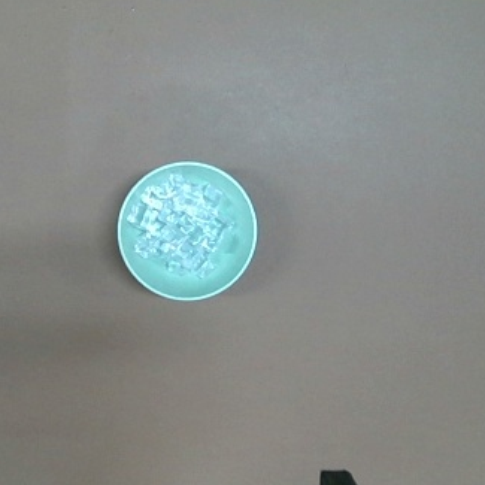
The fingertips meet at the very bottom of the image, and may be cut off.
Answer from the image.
the green bowl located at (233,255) sideways distance from gripper:
Right: 6.0 centimetres.
the green bowl observed depth:
58.5 centimetres.
